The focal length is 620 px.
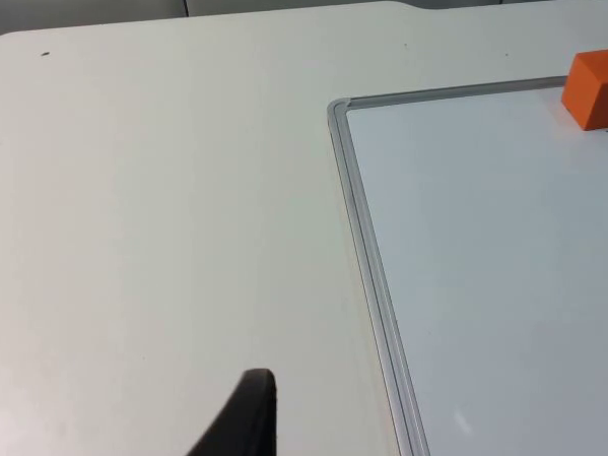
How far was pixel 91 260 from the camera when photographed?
494 millimetres

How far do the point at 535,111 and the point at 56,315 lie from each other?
45.5 cm

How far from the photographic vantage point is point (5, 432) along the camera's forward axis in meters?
0.40

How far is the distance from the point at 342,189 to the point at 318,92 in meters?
0.14

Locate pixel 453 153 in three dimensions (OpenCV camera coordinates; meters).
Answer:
(0.133, -0.066, 0.558)

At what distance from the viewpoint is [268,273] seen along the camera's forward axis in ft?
1.57

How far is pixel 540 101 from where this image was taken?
1.976 feet

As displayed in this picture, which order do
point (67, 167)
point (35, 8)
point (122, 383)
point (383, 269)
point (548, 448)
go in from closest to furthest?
point (548, 448), point (122, 383), point (383, 269), point (67, 167), point (35, 8)

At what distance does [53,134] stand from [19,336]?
235 millimetres

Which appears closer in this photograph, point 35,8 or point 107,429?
point 107,429

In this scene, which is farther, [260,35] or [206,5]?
[206,5]

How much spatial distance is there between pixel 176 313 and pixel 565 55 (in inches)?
19.26

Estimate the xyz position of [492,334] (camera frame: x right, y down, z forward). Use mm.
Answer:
(131, 74, 433)

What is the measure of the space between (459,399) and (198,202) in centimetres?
26.7

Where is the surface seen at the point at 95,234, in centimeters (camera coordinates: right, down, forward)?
(-17.0, 0.5, 51.3)

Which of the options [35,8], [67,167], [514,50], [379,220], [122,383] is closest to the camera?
[122,383]

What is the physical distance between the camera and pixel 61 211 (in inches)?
20.95

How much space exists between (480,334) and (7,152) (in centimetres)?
45.4

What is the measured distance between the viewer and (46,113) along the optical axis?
2.067ft

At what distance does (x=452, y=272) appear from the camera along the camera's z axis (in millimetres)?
470

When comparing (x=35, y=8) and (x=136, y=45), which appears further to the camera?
(x=35, y=8)

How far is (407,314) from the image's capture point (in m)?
0.45

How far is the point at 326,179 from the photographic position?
1.800ft
